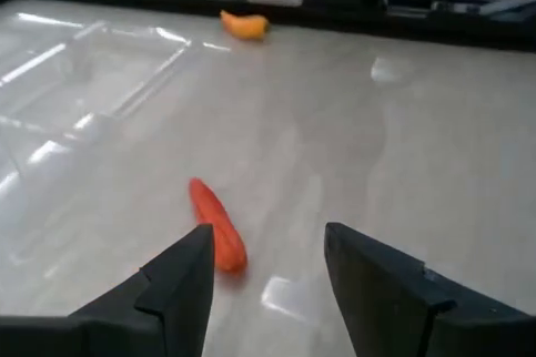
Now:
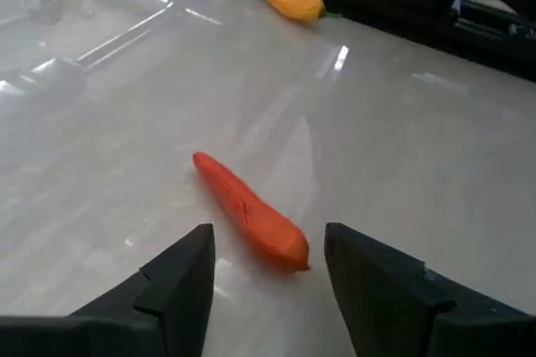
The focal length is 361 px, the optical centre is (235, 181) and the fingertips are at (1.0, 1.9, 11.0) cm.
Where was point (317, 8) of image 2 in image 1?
[263, 25]
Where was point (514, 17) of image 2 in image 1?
out of view
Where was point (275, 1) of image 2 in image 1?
[230, 27]
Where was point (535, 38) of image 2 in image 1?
[453, 9]
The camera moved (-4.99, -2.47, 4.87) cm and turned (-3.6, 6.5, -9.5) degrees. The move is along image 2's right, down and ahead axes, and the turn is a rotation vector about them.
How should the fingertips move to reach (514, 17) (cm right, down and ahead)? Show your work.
In image 1: out of view, so can't triangulate
Estimated depth ≈ 24.5 cm
Right of the camera ≈ 19.3 cm
Down from the camera ≈ -11.4 cm
Offset = (right, down, depth) - fingertips = (19.3, -11.4, 24.5) - (1.0, 1.9, 11.0) = (18.3, -13.3, 13.5) cm
Between the fingers? no
